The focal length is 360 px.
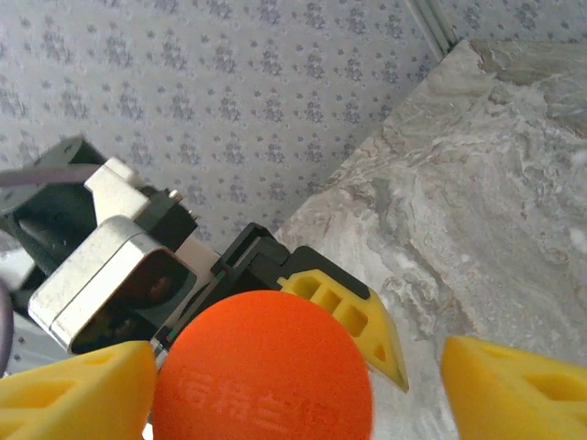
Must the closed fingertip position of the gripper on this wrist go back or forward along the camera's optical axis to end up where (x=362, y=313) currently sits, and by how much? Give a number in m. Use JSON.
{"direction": "forward", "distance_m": 0.054}

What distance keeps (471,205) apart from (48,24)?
671 mm

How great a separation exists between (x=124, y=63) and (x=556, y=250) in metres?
0.667

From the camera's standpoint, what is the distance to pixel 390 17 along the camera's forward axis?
0.703 meters

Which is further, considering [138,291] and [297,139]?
[297,139]

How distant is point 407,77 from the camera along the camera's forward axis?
2.531 feet

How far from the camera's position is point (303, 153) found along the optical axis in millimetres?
769

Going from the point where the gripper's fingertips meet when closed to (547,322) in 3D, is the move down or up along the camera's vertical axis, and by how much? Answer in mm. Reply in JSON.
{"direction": "down", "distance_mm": 63}

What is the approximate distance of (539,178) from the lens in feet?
1.409

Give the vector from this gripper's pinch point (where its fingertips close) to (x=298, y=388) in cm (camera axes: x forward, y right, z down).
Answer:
(-1.5, 0.0, 0.1)

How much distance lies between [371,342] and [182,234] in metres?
0.087

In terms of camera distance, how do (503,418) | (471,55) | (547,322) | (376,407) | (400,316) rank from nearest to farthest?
1. (503,418)
2. (547,322)
3. (376,407)
4. (400,316)
5. (471,55)

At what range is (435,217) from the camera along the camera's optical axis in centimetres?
50.1

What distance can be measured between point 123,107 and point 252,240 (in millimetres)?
549

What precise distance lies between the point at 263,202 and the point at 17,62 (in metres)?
0.477

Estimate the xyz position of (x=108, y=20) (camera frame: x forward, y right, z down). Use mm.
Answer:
(559, -294, -316)

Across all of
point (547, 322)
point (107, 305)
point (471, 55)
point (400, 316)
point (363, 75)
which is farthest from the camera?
point (363, 75)

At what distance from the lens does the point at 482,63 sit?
0.618 metres

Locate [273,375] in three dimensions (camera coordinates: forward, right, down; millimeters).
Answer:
(79, -5, 34)

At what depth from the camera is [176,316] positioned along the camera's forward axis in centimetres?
17.6

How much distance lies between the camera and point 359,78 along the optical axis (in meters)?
0.737

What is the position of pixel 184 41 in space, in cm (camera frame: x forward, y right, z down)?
(60.7, -18.8, -30.5)

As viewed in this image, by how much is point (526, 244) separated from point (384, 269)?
0.179 metres

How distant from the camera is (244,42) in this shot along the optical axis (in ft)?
2.093

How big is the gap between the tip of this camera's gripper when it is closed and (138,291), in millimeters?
60

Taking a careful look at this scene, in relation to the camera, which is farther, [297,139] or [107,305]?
[297,139]

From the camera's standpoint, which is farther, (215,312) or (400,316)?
(400,316)
